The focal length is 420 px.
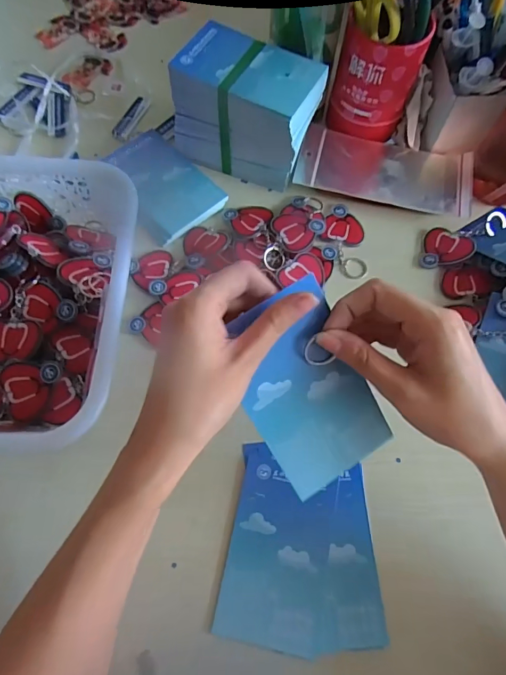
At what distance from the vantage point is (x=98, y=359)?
0.326 meters

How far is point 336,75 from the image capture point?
49.1 cm

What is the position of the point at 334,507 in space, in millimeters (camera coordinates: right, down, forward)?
(69, 143, 357)

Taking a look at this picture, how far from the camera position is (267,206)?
1.577 ft

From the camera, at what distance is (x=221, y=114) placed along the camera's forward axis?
1.406 ft

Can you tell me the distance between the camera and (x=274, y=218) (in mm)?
466

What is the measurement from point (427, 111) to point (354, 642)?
1.777 ft

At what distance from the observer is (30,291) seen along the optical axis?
1.248ft

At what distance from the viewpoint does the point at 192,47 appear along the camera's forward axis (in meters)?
0.426

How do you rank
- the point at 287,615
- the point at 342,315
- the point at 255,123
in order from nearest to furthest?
the point at 342,315
the point at 287,615
the point at 255,123

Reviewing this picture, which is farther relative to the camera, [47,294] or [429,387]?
[47,294]

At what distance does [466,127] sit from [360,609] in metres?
0.530

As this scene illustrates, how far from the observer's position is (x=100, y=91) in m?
0.554

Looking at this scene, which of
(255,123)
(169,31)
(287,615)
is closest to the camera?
(287,615)

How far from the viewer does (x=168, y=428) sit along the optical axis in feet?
0.736

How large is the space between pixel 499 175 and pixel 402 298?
0.346m

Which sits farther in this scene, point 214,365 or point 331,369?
point 331,369

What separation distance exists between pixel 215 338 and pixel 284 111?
268 millimetres

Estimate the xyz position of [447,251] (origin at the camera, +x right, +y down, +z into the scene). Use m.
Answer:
(0.208, -0.092, 0.454)

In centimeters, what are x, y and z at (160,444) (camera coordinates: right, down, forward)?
(-4.9, 5.7, 22.4)

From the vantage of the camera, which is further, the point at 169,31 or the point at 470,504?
the point at 169,31

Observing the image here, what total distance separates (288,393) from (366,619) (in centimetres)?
19.7

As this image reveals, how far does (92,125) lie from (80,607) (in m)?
0.506
